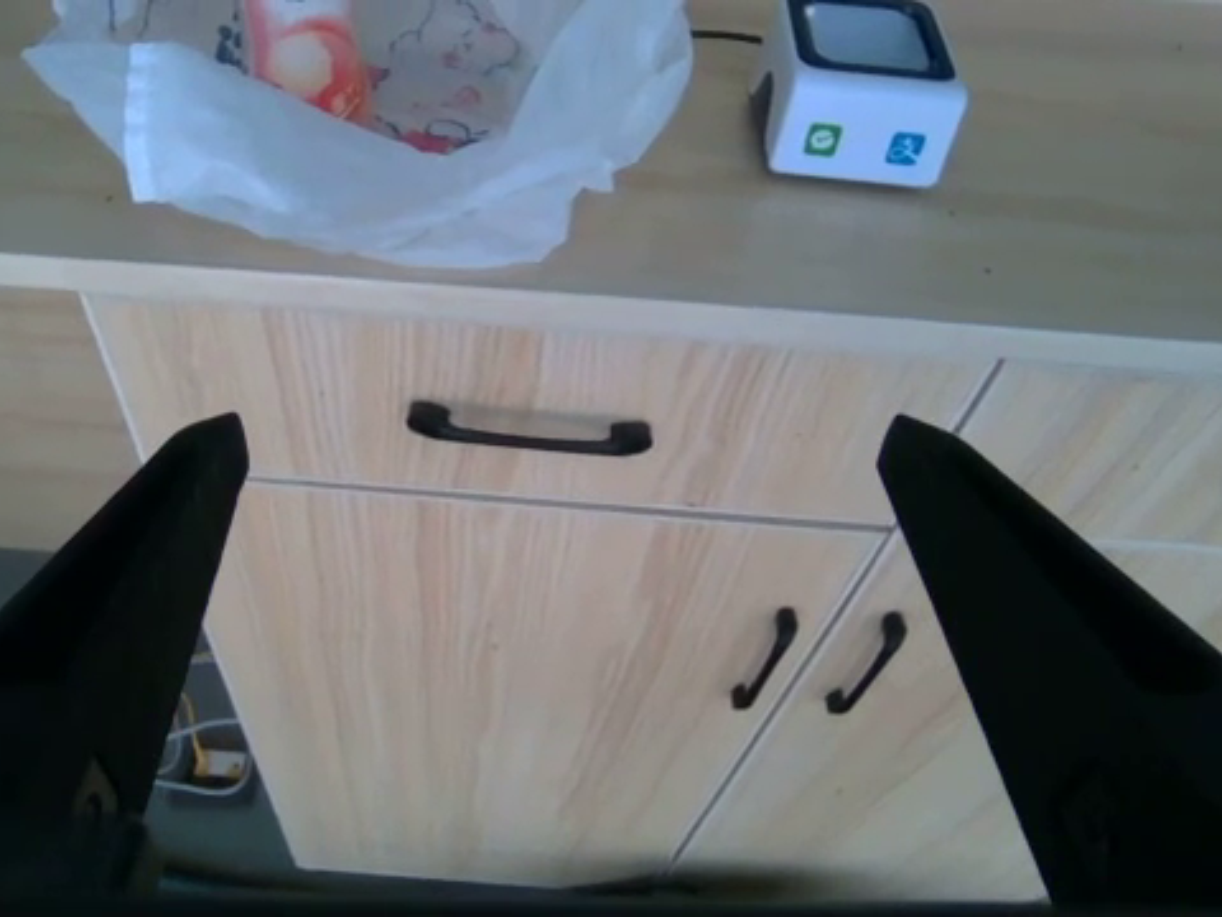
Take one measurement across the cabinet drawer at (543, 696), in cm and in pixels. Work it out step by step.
True span ≈ 43.6 cm
Edge pixels: (226, 672), (761, 713)
Span in pixels = √((761 - 226)² + (713 - 672)²) = 537 px
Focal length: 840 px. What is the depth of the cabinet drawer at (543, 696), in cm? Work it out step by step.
Depth = focal length × true span / span in pixels = 840 × 43.6 / 537 = 68.2 cm
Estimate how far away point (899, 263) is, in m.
0.428
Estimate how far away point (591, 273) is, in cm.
40.3
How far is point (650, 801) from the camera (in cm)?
82.4
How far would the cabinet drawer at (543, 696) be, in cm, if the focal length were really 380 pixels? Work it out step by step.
Depth = focal length × true span / span in pixels = 380 × 43.6 / 537 = 30.9 cm
